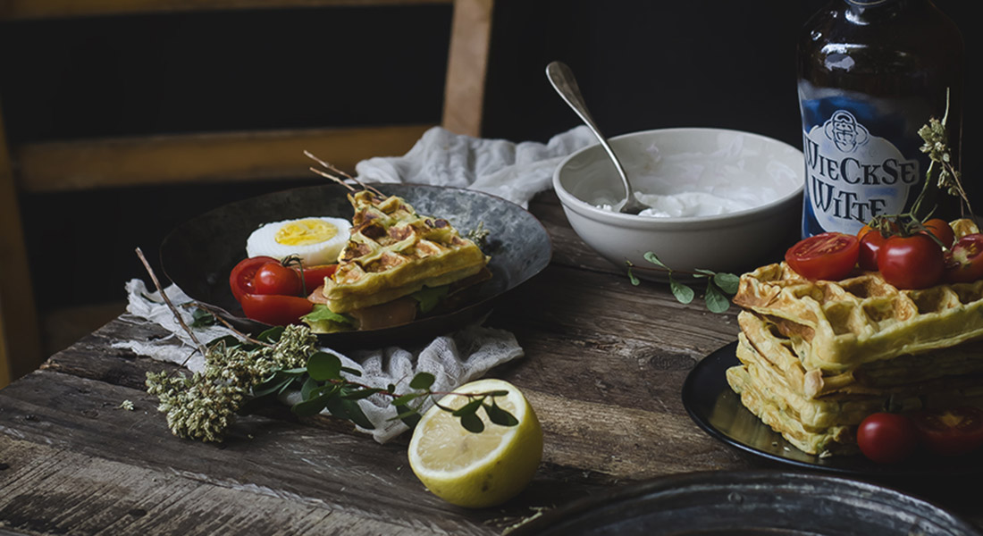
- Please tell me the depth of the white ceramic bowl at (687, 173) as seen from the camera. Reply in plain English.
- Relative to the camera, the white ceramic bowl at (687, 173) sits at a depth of 37.7 inches.
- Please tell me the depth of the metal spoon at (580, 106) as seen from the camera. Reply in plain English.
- Relative to the camera, the metal spoon at (580, 106) sits at a depth of 36.4 inches.
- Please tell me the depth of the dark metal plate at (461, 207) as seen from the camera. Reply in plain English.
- Relative to the camera, the dark metal plate at (461, 207) sits at a depth of 37.1 inches.
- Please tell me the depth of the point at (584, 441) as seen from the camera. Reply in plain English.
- Relative to the camera, the point at (584, 441) sits at a depth of 28.4 inches.
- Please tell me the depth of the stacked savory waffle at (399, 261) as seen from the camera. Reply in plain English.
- Relative to the camera, the stacked savory waffle at (399, 261) sits at a depth of 31.6 inches.
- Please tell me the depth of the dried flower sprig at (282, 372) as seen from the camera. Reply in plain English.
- Relative to the camera, the dried flower sprig at (282, 372) sits at a depth of 29.7 inches.
